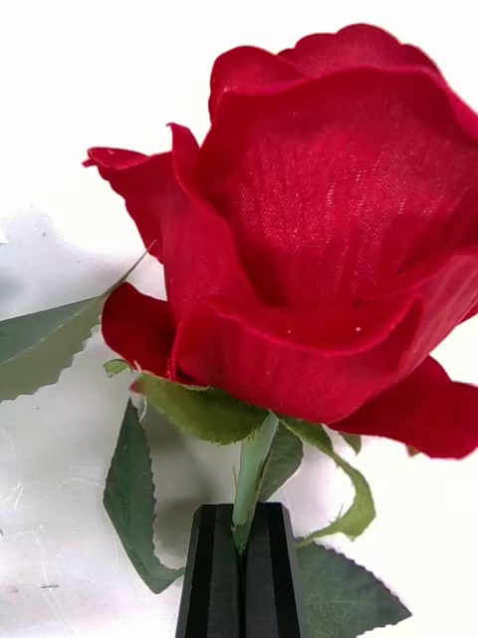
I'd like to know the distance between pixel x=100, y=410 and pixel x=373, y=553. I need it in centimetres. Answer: 9.5 cm
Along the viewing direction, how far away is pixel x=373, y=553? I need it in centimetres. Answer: 11.5 cm
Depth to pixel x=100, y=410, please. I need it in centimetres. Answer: 12.7 cm
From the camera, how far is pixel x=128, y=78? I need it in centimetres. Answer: 12.3 cm
